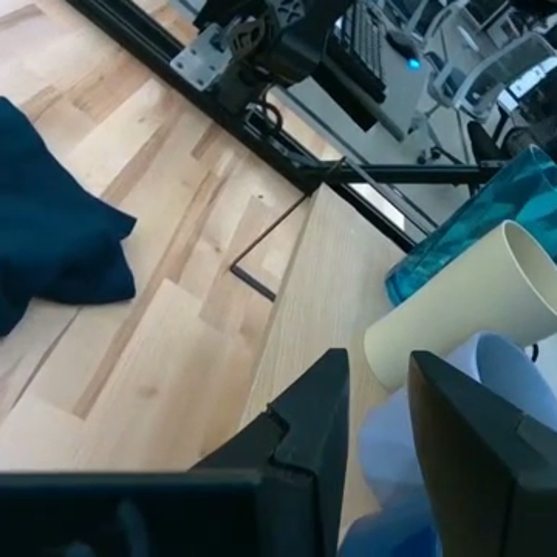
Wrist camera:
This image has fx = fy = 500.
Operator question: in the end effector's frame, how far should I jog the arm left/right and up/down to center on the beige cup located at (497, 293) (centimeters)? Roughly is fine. 9 centimeters to the right; 6 centimeters down.
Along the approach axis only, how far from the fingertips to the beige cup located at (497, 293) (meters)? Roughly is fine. 0.20 meters.
